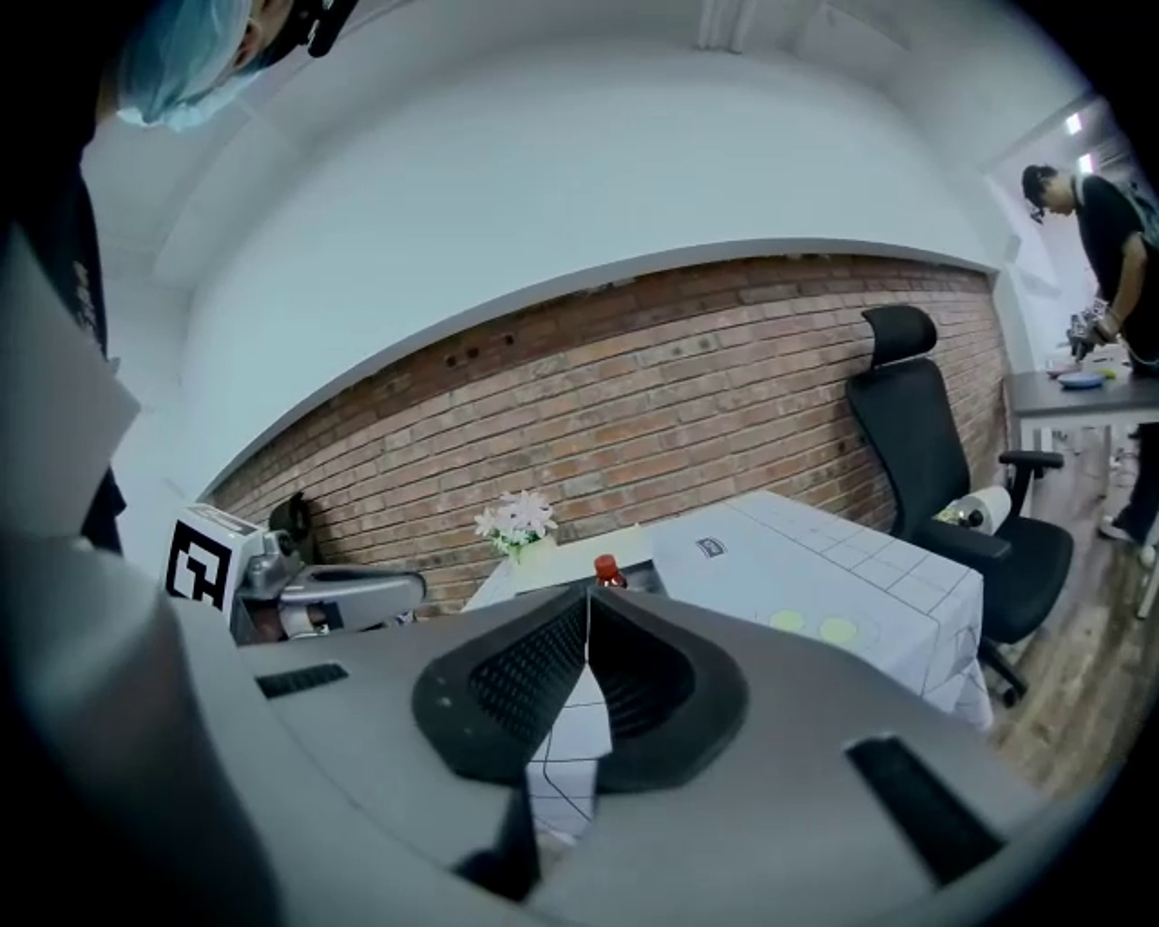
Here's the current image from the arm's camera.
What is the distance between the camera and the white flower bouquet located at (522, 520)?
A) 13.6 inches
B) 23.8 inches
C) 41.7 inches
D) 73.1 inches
B)
